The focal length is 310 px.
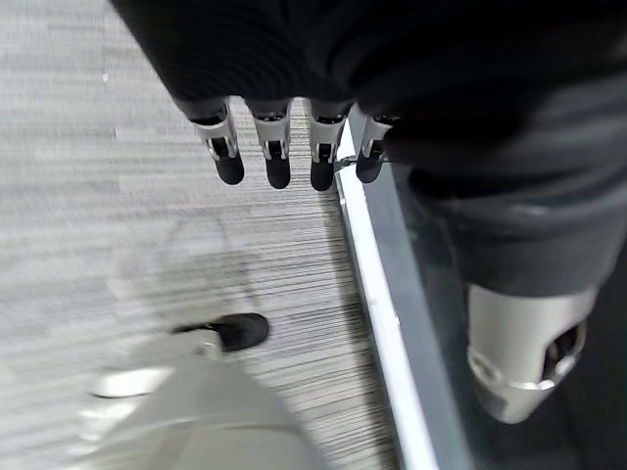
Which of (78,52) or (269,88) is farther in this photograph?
(78,52)

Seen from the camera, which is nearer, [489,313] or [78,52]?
[489,313]

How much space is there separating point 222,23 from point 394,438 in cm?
69.9

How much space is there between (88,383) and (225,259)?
29.8 centimetres

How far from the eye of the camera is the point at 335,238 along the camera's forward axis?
2.173 feet

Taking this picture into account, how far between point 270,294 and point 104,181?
37.6 centimetres

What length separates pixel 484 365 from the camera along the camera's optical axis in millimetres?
76

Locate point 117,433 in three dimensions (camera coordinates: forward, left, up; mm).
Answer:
(180, 119, -106)

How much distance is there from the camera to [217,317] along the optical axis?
0.573 metres

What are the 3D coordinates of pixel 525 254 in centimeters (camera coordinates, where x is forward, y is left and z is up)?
(5.7, -3.8, 0.0)

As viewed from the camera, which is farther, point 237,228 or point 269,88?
point 237,228

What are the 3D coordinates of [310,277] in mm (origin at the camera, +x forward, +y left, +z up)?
(631, 21, -52)

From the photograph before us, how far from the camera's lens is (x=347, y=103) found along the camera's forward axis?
10.0 cm

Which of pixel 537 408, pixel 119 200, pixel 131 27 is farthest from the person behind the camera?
pixel 119 200

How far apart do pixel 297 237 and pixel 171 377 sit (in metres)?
0.428

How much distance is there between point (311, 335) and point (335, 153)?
49.2 centimetres

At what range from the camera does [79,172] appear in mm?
573

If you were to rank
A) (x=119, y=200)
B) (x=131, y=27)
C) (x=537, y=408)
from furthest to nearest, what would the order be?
(x=119, y=200) > (x=537, y=408) > (x=131, y=27)

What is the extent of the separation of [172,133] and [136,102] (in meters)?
0.096

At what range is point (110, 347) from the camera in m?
0.528

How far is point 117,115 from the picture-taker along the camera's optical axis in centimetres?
61.0

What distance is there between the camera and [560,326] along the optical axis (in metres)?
0.062

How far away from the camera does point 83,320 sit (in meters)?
0.528
